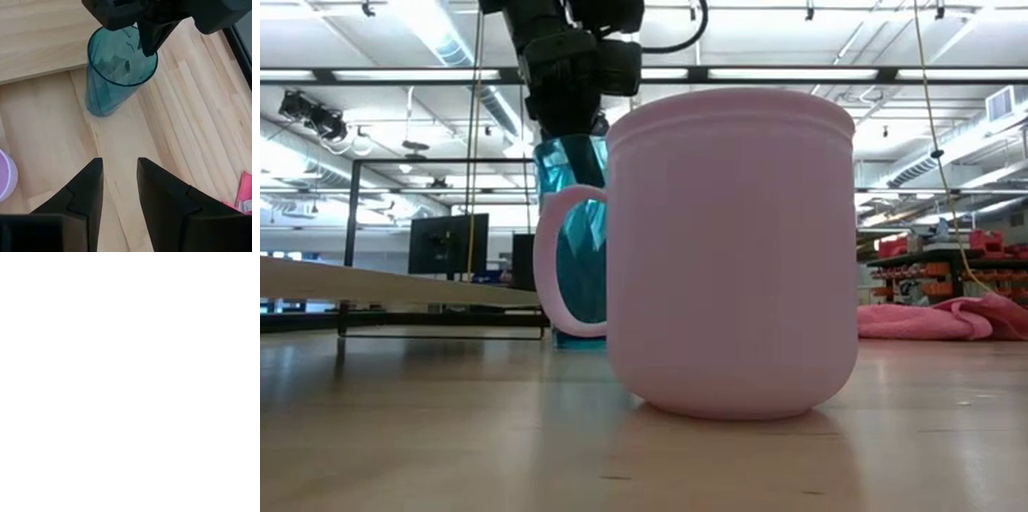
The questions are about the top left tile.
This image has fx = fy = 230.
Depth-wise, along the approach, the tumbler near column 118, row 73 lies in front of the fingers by 26 cm.
